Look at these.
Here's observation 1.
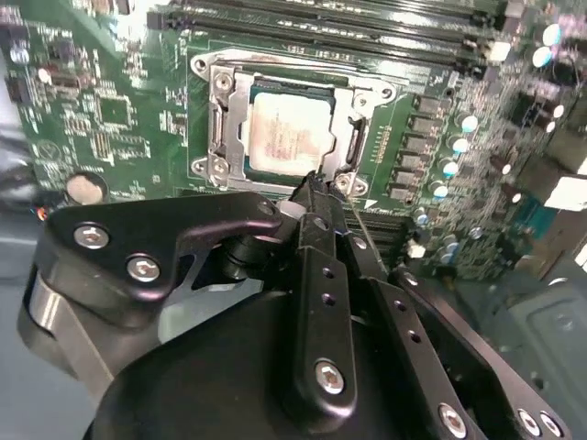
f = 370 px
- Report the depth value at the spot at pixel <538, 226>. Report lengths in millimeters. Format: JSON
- {"answer_mm": 218}
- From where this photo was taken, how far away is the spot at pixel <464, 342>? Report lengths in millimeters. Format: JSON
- {"answer_mm": 97}
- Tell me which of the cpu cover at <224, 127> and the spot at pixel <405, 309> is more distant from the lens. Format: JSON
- {"answer": "cpu cover at <224, 127>"}
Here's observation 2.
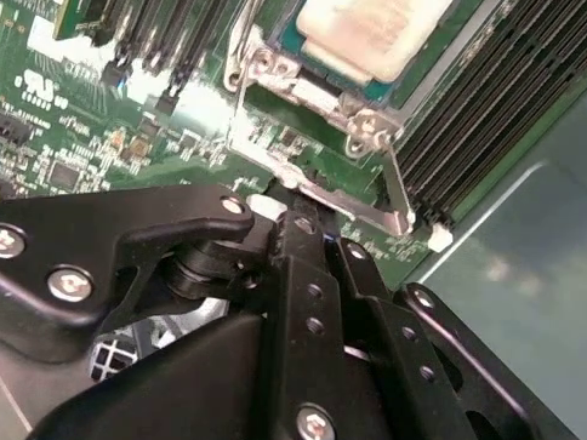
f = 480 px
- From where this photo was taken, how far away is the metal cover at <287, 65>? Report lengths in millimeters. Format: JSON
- {"answer_mm": 175}
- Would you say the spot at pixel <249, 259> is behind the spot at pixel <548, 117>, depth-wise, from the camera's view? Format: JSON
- {"answer": false}
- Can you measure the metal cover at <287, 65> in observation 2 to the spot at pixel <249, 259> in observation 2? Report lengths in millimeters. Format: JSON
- {"answer_mm": 90}
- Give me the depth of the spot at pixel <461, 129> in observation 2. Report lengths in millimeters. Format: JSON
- {"answer_mm": 195}
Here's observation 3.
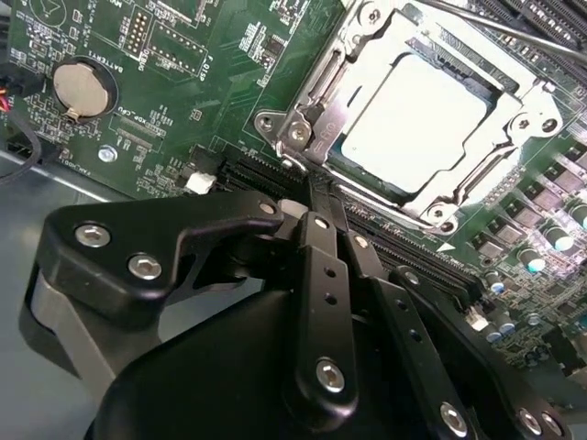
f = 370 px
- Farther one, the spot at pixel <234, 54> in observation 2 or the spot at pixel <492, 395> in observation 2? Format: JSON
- {"answer": "spot at pixel <234, 54> in observation 2"}
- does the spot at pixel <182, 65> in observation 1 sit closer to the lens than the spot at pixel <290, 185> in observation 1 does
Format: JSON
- {"answer": true}
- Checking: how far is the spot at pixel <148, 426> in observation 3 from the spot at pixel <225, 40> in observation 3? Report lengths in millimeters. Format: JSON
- {"answer_mm": 121}
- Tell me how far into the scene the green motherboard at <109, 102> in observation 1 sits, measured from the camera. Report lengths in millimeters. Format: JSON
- {"answer_mm": 188}
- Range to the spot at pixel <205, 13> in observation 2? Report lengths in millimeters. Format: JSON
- {"answer_mm": 166}
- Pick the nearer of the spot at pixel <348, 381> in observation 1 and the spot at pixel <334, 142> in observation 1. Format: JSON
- {"answer": "spot at pixel <348, 381> in observation 1"}
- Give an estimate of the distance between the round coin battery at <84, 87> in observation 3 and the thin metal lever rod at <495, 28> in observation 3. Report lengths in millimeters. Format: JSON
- {"answer_mm": 146}
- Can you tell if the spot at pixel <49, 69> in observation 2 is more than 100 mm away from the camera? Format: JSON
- {"answer": true}
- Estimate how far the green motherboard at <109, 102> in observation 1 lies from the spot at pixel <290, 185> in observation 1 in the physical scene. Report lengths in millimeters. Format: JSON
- {"answer_mm": 105}
